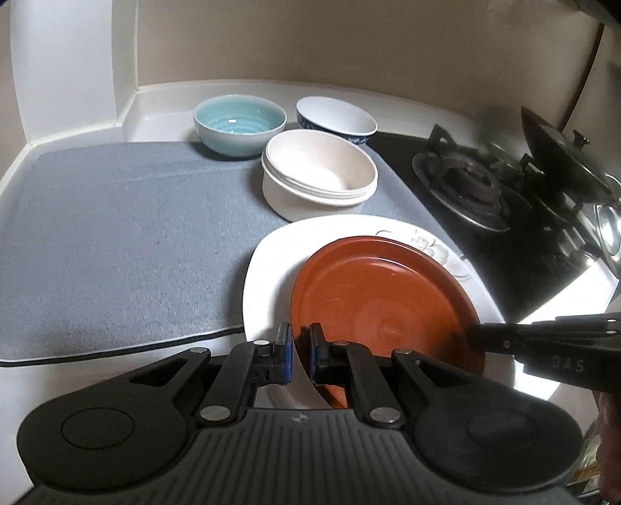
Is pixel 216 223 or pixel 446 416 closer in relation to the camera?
pixel 446 416

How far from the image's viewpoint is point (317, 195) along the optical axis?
26.8 cm

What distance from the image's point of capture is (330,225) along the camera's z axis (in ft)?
0.828

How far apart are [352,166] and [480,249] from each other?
0.668 ft

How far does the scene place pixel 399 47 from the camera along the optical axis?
0.474 m

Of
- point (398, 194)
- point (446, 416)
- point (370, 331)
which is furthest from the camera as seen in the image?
point (398, 194)

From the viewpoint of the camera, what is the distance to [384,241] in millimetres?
224

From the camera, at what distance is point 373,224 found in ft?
0.894

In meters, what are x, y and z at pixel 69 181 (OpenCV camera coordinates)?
(-0.288, -0.093, 0.253)

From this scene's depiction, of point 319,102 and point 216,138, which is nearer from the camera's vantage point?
point 216,138

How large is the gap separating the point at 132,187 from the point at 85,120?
0.143 meters

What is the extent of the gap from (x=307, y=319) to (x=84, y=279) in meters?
0.204

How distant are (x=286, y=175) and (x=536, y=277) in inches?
15.28

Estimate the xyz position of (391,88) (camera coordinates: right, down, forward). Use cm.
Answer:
(18.3, -38.0, 55.3)

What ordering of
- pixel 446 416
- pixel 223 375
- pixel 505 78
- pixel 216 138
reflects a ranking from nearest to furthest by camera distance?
pixel 446 416 → pixel 223 375 → pixel 216 138 → pixel 505 78

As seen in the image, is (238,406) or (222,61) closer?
(238,406)

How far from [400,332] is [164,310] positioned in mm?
182

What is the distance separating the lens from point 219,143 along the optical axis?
0.324 metres

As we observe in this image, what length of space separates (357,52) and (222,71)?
264mm

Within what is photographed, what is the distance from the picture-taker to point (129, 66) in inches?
12.29

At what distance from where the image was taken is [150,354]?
0.186 meters

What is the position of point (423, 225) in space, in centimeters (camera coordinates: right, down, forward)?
(13.7, -4.0, 33.0)

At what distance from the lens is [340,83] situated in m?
0.515
